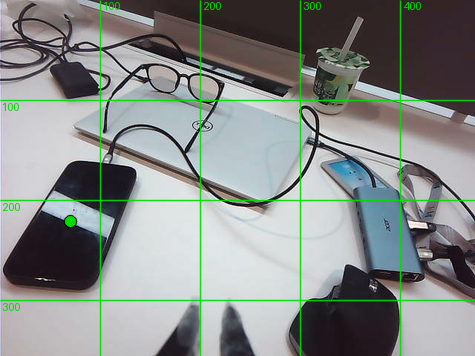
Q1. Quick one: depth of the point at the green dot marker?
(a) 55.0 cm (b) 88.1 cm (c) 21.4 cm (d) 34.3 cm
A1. d

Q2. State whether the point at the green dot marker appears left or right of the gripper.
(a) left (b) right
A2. a

